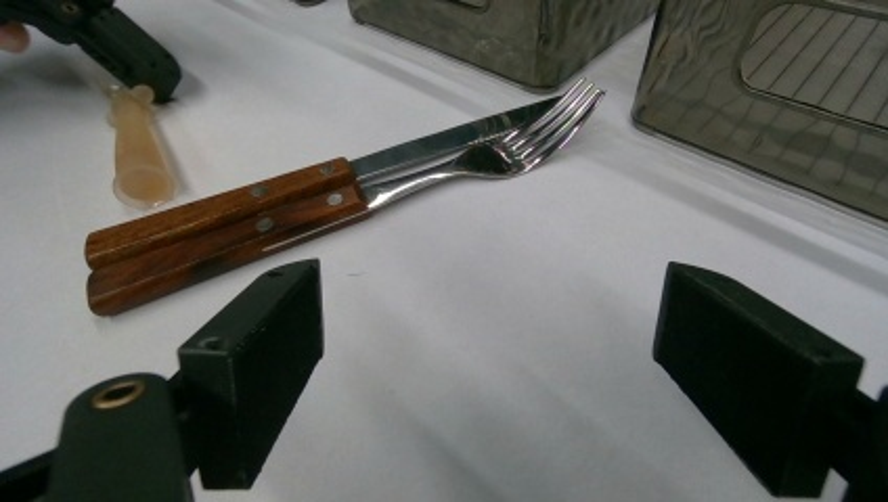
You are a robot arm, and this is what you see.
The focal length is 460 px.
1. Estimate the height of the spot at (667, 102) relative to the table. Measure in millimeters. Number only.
16
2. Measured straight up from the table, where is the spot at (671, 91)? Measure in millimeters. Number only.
20
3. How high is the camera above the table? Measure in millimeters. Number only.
125
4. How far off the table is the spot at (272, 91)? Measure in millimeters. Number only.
0
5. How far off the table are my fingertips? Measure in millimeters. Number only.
32
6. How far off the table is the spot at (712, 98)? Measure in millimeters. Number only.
23
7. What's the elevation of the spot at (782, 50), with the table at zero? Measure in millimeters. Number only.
19
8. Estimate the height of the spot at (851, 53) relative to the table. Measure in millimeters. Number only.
18
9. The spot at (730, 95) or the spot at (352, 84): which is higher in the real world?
spot at (730, 95)
